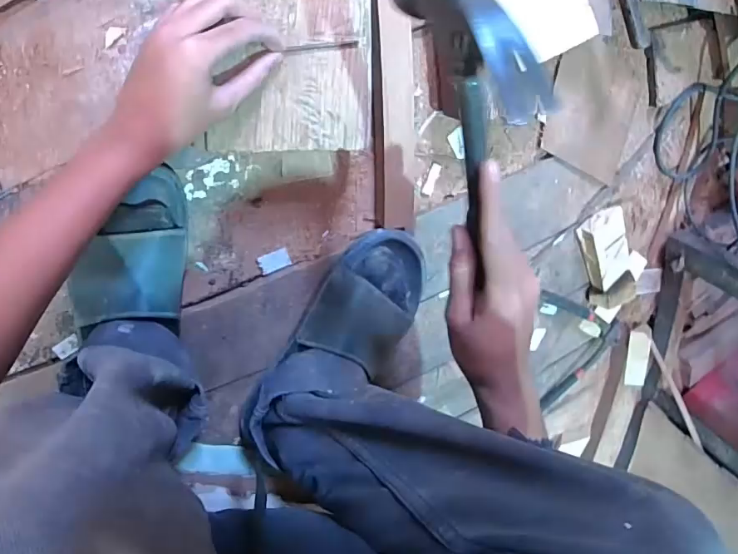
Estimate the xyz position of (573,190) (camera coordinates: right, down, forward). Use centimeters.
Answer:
(26.1, -10.1, 59.9)

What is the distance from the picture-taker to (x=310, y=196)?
0.481 meters

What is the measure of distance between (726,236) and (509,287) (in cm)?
65.9

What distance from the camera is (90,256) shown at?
15.50 inches

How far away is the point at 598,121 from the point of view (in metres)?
0.565

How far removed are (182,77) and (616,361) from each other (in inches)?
31.38

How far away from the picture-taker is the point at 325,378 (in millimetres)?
440

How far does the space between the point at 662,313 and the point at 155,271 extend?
2.473 ft

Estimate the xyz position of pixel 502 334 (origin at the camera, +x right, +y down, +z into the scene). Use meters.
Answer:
(0.090, 0.038, 0.329)

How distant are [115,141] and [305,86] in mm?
153

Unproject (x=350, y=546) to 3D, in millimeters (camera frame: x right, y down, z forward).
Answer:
(-4, 173, 295)

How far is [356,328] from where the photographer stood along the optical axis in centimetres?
48.7

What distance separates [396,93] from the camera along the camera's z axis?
43.5 centimetres

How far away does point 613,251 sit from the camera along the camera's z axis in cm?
64.6

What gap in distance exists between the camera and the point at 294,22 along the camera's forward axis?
0.346 m

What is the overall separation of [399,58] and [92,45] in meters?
0.267

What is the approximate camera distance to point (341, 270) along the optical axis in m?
0.498

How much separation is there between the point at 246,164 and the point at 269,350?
8.01 inches
